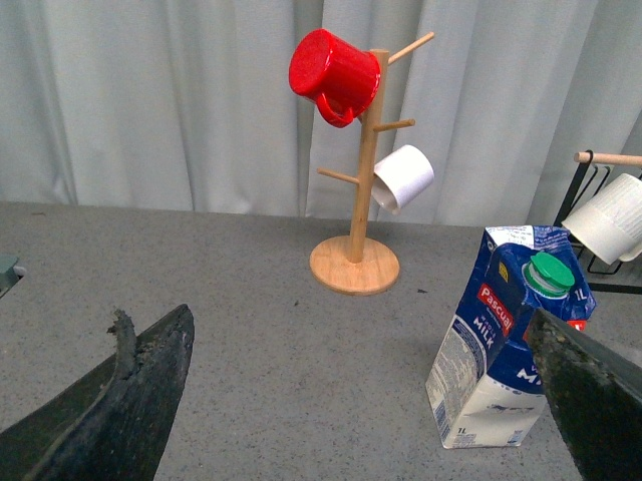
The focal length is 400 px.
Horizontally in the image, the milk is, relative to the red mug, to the right.
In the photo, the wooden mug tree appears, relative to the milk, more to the left.
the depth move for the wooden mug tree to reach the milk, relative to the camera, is closer
